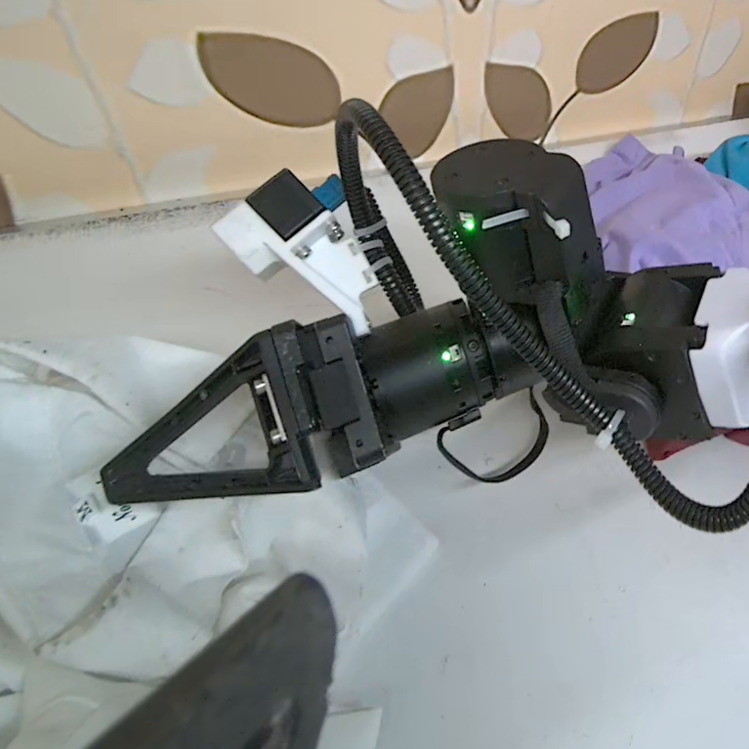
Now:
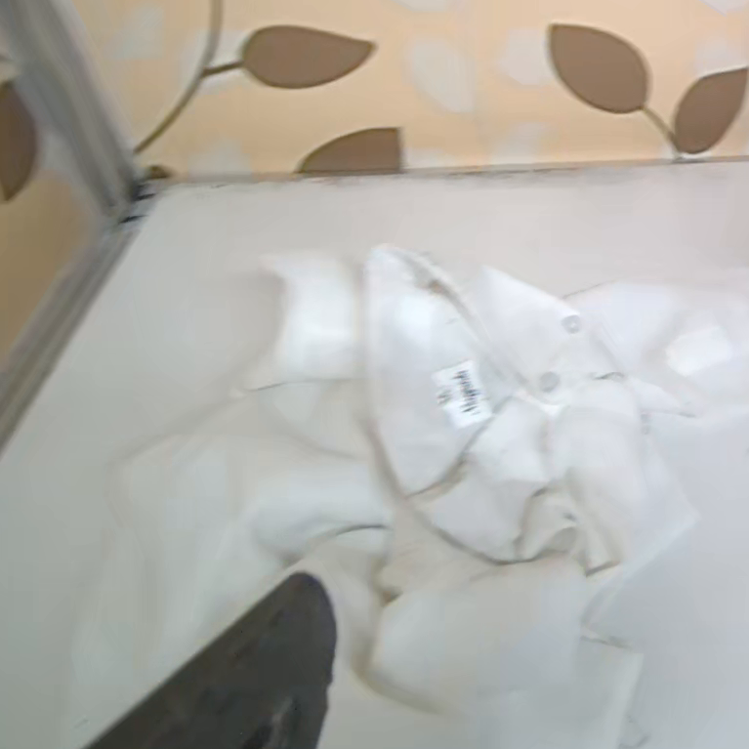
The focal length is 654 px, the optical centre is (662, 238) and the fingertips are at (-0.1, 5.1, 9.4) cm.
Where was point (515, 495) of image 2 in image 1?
[202, 596]
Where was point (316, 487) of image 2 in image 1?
out of view
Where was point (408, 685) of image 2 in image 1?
out of view
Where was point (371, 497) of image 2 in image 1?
out of view
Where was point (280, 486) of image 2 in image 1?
out of view
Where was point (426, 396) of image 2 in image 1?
[54, 516]
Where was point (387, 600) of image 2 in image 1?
out of view
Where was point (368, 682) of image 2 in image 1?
out of view
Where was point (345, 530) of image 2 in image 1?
out of view
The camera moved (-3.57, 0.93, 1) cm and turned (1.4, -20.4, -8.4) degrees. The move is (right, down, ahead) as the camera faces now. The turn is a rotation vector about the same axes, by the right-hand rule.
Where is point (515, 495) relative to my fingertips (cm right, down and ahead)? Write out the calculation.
In image 1: (202, 596)
Lens distortion: small
With the camera's turn undone = (202, 596) rotated by (-1.4, 20.4, 8.4) degrees = (448, 511)
Disparity in x = 448 − 515 = -67 px
Pixels from centre = 448 − 662 = -214 px
Depth = (focal length × move right − pixels from centre × move ahead) ÷ disparity = (654 × (-3.57) − (-214) × 1) ÷ (-67) = (-2334.78 − (-214)) ÷ (-67) = -2120.78 ÷ (-67) = 31.7 cm
Right of the camera ≈ -7.1 cm
Down from the camera ≈ 11.6 cm
From the fingertips = (right, down, depth) − fingertips = (-7.1, 11.6, 31.7) − (-0.1, 5.1, 9.4) = (-7.0, 6.5, 22.3) cm
Between the fingers? no
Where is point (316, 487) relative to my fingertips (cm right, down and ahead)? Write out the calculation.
In image 1: out of view, so can't triangulate
Depth ≈ 29.0 cm
Right of the camera ≈ -15.4 cm
Down from the camera ≈ 10.3 cm
From the fingertips = (right, down, depth) − fingertips = (-15.4, 10.3, 29.0) − (-0.1, 5.1, 9.4) = (-15.3, 5.2, 19.6) cm
Between the fingers? no
